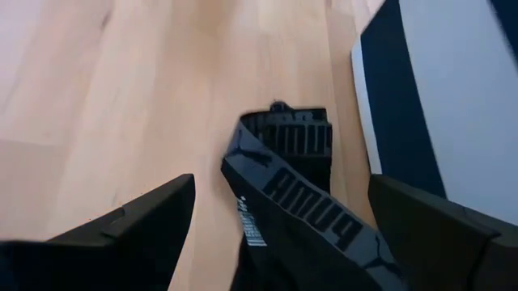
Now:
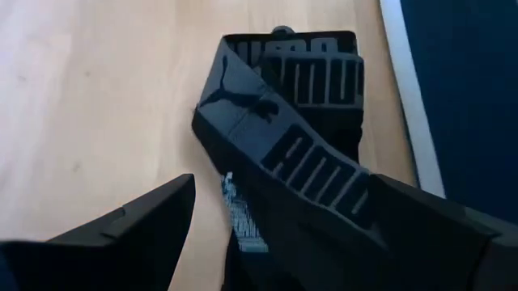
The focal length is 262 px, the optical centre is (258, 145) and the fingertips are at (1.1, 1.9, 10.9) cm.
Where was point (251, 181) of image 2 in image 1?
[256, 202]
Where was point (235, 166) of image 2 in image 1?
[246, 192]
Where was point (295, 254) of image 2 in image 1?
[282, 249]
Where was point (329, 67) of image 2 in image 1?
[306, 130]
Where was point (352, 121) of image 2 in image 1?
[323, 164]
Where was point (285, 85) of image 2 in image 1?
[278, 142]
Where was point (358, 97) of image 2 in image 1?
[326, 149]
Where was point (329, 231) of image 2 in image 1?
[302, 236]
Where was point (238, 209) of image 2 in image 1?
[247, 219]
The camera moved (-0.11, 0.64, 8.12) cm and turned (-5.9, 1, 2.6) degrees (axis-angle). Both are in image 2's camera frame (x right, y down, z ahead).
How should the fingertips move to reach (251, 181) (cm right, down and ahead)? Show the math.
Match in image 1: (256, 202)
Lens distortion: small
Without the rotation = (256, 202) rotated by (5.9, -1, -2.6) degrees = (253, 174)
Shift in y = 174 - 181 = -7 px, too small to triangulate
Depth ≈ 12.2 cm
Right of the camera = (x - centre x) × depth / focal length = (251 - 258) × 12.2 / 262 = -0.3 cm
Down from the camera = (y - centre y) × depth / focal length = (181 - 145) × 12.2 / 262 = 1.7 cm
Offset = (right, down, depth) - fingertips = (-0.3, 1.7, 12.2) - (1.1, 1.9, 10.9) = (-1.4, -0.2, 1.3) cm
Is that point where the fingertips would close? maybe
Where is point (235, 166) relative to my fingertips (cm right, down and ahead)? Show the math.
Match in image 1: (246, 192)
Lens distortion: small
Without the rotation = (246, 192) rotated by (5.9, -1, -2.6) degrees = (243, 165)
Shift in x = 243 - 235 = 8 px, too small to triangulate
Depth ≈ 12.5 cm
Right of the camera = (x - centre x) × depth / focal length = (235 - 258) × 12.5 / 262 = -1.1 cm
Down from the camera = (y - centre y) × depth / focal length = (166 - 145) × 12.5 / 262 = 1.0 cm
Offset = (right, down, depth) - fingertips = (-1.1, 1.0, 12.5) - (1.1, 1.9, 10.9) = (-2.2, -0.9, 1.6) cm
Is that point where the fingertips would close? no
